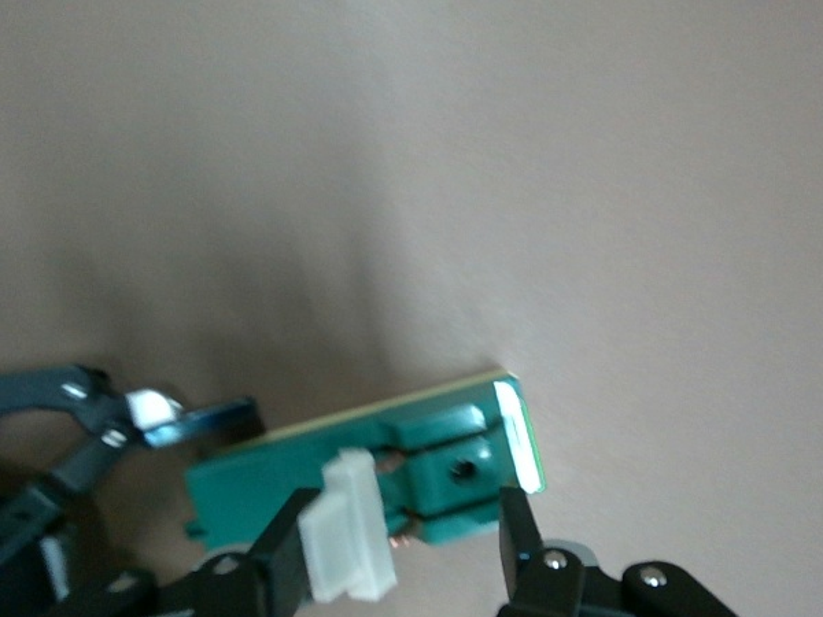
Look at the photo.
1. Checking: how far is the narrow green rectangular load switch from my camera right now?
Estimated at 169 mm.
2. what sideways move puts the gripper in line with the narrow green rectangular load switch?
Probably 13 mm right.
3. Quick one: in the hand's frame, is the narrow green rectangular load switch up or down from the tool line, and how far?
It's 23 mm up.
